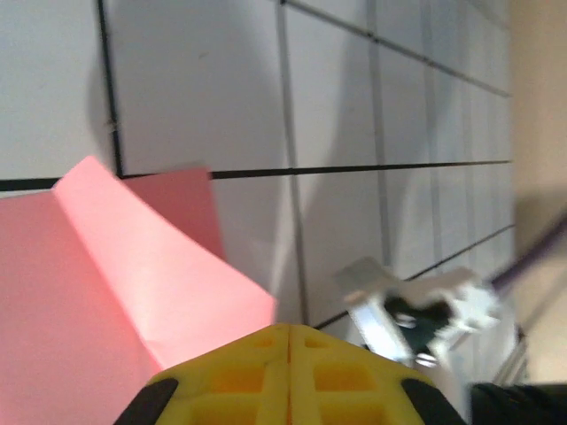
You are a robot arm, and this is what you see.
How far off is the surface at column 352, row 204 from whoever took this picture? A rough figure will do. 25 centimetres.
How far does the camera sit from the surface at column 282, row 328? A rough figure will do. 9 centimetres.
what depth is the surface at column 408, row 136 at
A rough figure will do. 31 centimetres.
